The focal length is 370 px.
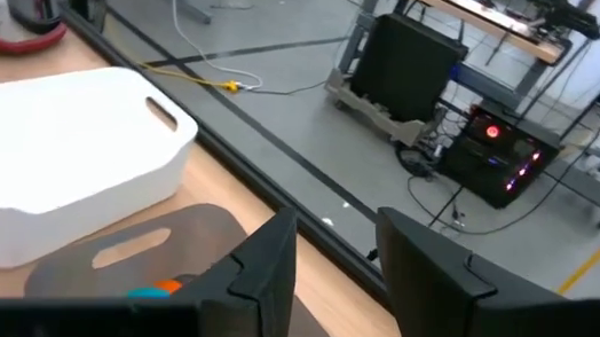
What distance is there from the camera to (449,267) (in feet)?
0.23

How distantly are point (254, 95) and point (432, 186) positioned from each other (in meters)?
1.28

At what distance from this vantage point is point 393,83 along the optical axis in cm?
247.1

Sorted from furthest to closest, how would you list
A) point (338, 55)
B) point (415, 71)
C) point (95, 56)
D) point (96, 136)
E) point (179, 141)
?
point (338, 55) > point (415, 71) > point (95, 56) > point (96, 136) > point (179, 141)

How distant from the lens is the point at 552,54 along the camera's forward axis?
212.7 centimetres

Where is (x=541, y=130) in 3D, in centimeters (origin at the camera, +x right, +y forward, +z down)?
(142.4, 218.0, -22.7)

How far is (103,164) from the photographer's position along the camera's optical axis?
39.9 cm

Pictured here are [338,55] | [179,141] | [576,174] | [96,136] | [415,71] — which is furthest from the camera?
[338,55]

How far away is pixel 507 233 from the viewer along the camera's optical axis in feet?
7.01

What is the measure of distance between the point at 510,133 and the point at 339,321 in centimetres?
218.2

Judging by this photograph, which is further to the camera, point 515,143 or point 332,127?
point 332,127

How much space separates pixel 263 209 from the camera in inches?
16.97

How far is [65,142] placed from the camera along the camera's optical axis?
39.5 centimetres

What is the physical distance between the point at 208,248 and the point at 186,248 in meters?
0.02

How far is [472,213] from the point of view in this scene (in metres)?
2.20

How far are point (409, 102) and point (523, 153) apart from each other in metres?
0.74

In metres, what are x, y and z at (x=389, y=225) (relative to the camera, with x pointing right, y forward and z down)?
(0.023, 0.094, 0.014)

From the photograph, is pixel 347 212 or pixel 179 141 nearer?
pixel 179 141

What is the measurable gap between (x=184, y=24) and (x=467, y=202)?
2526 mm

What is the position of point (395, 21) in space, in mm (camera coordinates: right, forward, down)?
(606, 2338, -934)

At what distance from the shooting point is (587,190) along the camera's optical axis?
2.71m

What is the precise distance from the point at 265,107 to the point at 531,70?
1723 millimetres
